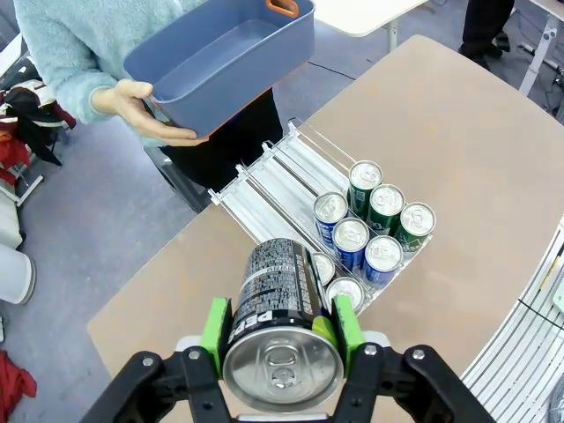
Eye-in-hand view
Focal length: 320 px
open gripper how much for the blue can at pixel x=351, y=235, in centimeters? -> Around 4.5 centimeters across.
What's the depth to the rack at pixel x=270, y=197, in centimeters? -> Roughly 64.4 centimeters from the viewpoint.
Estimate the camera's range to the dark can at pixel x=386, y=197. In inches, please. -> The camera is 17.7 inches from the dark can at pixel x=386, y=197.
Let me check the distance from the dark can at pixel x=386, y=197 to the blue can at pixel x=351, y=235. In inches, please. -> Close to 3.1 inches.
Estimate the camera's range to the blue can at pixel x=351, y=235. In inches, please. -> About 17.3 inches.
